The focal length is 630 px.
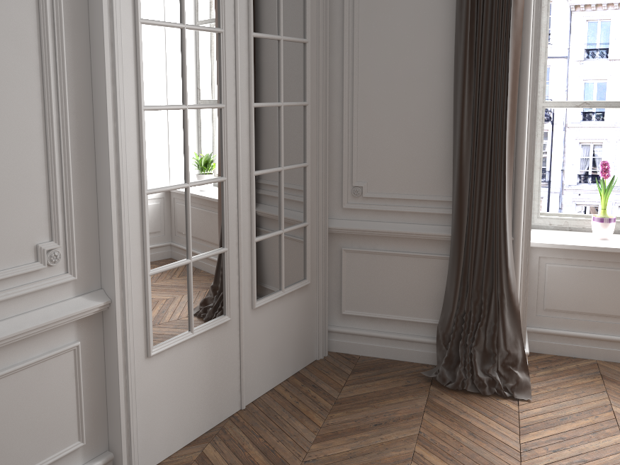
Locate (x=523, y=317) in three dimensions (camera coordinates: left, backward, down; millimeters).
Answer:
(-1177, -3536, 465)

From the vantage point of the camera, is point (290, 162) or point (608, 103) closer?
point (290, 162)

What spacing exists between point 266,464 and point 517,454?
1.09 m

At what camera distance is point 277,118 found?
3162 millimetres

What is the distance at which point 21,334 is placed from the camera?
6.90 ft

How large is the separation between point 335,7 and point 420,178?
1.09 metres

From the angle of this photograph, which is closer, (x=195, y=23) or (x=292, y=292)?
(x=195, y=23)

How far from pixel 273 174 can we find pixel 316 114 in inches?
19.8

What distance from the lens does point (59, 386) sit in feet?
7.56

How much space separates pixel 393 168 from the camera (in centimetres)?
358

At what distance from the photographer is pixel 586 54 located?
632cm

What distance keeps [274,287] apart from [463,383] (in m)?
1.12

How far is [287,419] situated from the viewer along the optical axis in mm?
3105

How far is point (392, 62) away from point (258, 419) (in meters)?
2.01

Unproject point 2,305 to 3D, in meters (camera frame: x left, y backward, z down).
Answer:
(1.02, -2.08, 0.24)

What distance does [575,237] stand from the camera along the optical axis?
12.6ft

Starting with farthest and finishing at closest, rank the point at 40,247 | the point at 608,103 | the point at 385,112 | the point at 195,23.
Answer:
the point at 608,103 → the point at 385,112 → the point at 195,23 → the point at 40,247

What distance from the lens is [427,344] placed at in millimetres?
3712

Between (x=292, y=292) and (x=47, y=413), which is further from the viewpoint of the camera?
(x=292, y=292)

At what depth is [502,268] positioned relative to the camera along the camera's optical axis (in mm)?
3379

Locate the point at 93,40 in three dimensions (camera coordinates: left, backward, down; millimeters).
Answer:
(784, -2202, -694)

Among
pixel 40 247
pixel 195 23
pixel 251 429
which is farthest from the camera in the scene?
pixel 251 429

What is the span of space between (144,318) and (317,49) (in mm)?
1738
